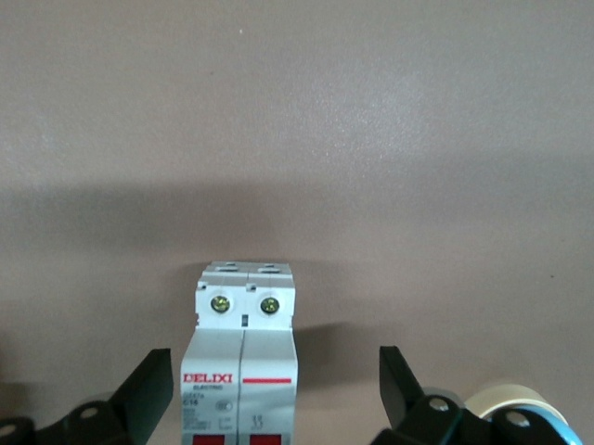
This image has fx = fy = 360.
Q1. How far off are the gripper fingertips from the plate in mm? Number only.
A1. not in the image

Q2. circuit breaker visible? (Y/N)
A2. Y

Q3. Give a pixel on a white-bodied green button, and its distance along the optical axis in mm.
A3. no white-bodied green button visible

